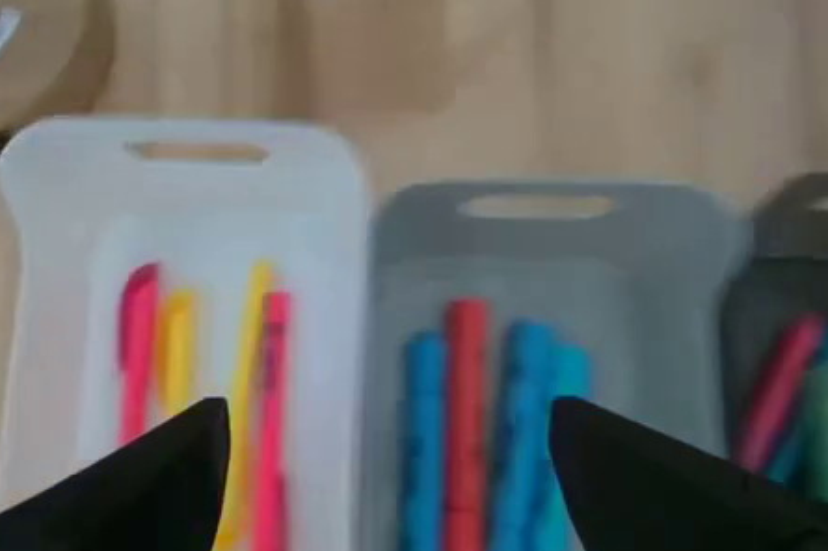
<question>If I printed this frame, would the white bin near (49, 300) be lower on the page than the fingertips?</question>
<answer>No.</answer>
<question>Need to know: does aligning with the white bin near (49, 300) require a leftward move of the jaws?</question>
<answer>Yes.</answer>
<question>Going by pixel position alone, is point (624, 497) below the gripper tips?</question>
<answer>Yes.</answer>
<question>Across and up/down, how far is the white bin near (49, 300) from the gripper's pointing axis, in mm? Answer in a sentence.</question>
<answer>It's 135 mm to the left and 22 mm down in the gripper's frame.</answer>
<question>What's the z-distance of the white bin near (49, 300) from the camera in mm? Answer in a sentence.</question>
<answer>In camera coordinates, the white bin near (49, 300) has a depth of 254 mm.</answer>
